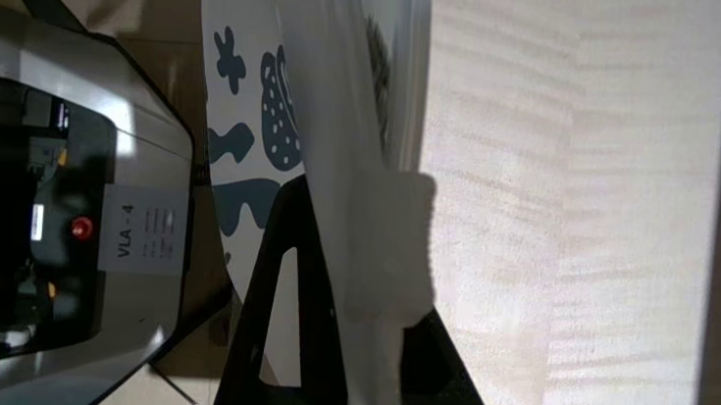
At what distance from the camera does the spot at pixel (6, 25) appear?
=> Around 69.4 centimetres.
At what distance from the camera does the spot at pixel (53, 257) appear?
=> Around 70.5 centimetres.
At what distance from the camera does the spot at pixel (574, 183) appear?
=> Around 29.5 centimetres.
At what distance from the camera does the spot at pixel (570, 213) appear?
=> Around 29.4 centimetres.
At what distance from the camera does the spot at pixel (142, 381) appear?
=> Around 99.9 centimetres.
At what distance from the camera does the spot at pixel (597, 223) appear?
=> Around 29.8 centimetres.
